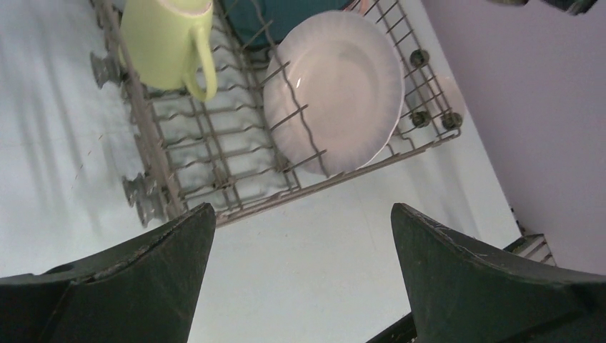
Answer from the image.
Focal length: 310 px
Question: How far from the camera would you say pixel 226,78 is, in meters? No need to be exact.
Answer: about 0.40 meters

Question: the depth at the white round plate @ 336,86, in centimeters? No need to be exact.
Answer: about 35 centimeters

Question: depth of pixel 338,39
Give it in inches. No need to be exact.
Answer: about 13 inches

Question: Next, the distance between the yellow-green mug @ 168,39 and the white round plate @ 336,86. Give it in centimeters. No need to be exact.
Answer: about 18 centimeters

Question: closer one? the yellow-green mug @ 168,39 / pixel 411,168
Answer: the yellow-green mug @ 168,39

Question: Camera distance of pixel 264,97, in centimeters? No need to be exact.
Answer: about 40 centimeters

